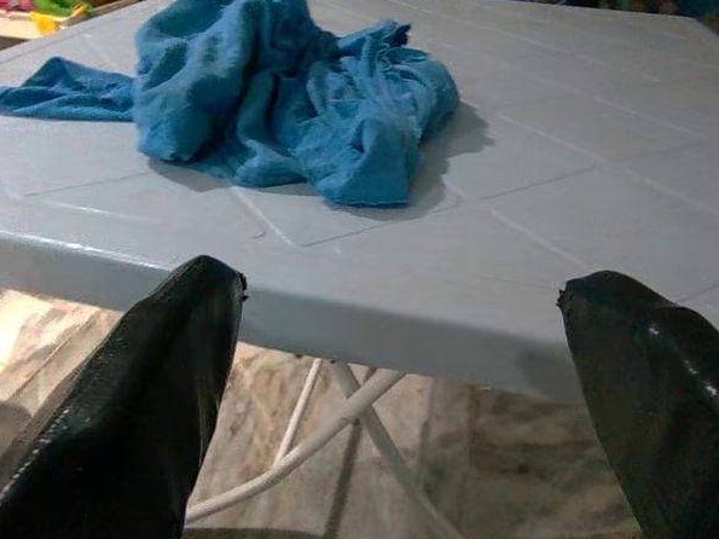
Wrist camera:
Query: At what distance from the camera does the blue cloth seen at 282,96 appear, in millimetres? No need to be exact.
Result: Roughly 311 mm from the viewpoint.
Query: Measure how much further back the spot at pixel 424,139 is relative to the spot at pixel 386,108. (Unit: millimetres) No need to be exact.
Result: About 55 mm further away.
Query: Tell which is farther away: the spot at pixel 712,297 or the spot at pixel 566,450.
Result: It would be the spot at pixel 566,450.
